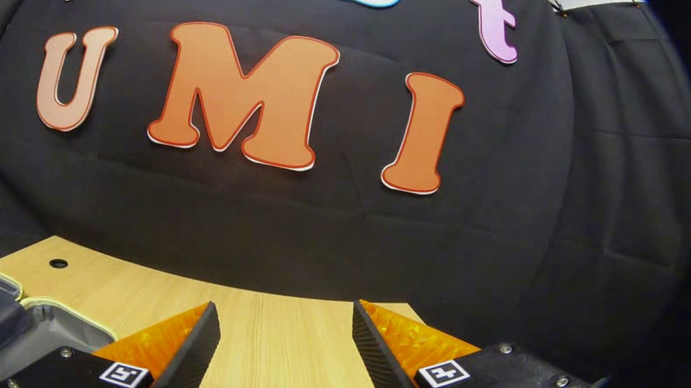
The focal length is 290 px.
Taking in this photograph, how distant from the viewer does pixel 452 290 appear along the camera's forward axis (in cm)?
73.5

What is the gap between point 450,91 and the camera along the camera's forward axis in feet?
1.836

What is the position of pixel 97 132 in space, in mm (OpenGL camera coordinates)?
(-530, 150, -426)

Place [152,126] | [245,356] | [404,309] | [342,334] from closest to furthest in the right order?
[245,356], [152,126], [342,334], [404,309]

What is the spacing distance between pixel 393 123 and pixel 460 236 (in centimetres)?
36.6

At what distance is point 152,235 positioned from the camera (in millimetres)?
535

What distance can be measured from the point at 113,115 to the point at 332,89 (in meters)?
0.470

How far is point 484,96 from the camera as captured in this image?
580 millimetres

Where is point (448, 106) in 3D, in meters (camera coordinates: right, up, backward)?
(0.236, 0.210, -0.568)

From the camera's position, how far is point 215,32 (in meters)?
0.430

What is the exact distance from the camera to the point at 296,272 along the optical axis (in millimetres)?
633

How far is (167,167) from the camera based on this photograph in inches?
19.34

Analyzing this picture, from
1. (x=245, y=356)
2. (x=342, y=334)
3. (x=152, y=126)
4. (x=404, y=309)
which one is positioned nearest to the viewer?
(x=245, y=356)

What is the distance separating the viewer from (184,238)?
0.553 meters

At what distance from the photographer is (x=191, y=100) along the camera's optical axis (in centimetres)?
45.8

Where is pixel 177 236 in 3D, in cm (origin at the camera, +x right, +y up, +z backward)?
(-36.9, -11.5, -54.9)

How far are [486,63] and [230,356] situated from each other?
889 mm

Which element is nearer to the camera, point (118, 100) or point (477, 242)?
point (118, 100)

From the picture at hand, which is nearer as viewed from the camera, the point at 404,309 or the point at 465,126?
the point at 465,126

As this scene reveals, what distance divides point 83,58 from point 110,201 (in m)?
0.411

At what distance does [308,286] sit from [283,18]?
0.684 meters

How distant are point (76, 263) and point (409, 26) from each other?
1.016 metres
